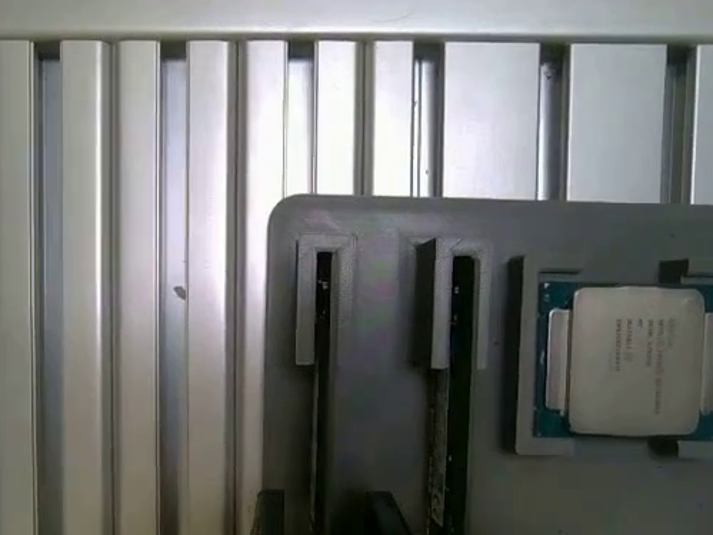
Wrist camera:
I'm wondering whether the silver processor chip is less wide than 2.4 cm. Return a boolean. False
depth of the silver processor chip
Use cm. 15.7 cm.
